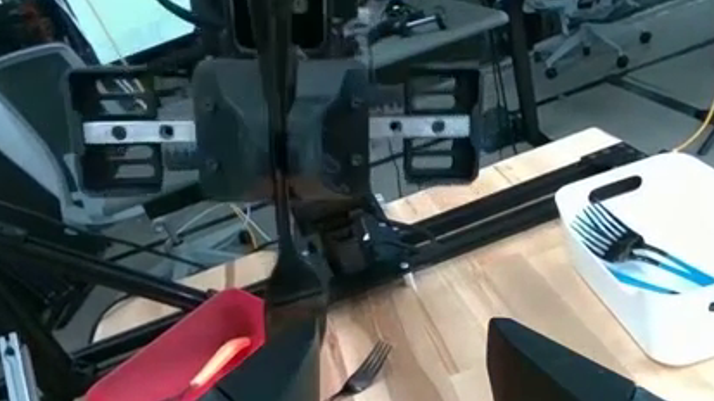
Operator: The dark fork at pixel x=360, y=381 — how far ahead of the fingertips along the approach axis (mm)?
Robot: 361 mm
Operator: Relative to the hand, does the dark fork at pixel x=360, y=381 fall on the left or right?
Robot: left
